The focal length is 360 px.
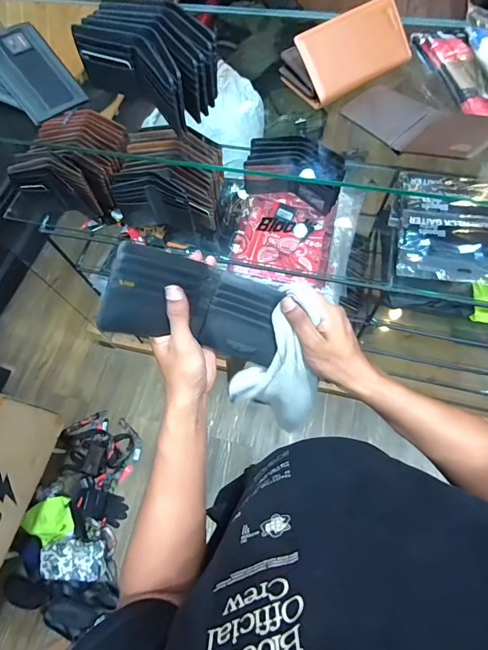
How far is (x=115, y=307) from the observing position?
34.9 centimetres

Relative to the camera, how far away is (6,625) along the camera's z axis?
130.1cm

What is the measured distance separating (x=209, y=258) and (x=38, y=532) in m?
1.392

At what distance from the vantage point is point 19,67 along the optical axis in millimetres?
531

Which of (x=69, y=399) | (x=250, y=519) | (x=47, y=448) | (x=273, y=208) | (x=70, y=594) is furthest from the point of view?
(x=69, y=399)

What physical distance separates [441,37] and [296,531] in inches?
28.35

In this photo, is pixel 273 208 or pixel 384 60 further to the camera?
pixel 273 208

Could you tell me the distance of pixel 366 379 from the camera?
1.362 ft

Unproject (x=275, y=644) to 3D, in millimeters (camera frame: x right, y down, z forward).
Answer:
(20, 206, 243)

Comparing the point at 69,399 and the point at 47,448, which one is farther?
the point at 69,399

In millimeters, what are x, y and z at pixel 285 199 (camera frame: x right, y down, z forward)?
(109, -334, 949)

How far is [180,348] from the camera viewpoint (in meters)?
0.382

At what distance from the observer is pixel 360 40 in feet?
1.748

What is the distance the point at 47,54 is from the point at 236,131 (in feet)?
4.455

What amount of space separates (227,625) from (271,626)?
35 mm

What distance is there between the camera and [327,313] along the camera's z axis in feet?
1.363

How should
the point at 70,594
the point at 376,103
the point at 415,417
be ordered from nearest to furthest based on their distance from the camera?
the point at 415,417 < the point at 376,103 < the point at 70,594

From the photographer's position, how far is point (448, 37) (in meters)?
0.546

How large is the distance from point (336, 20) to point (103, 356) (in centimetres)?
151.4

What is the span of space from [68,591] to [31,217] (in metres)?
1.231

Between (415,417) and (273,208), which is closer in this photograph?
(415,417)

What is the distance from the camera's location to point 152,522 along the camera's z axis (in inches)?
15.94

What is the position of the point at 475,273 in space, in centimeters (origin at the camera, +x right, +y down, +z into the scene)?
(46.6, -10.5, 73.6)
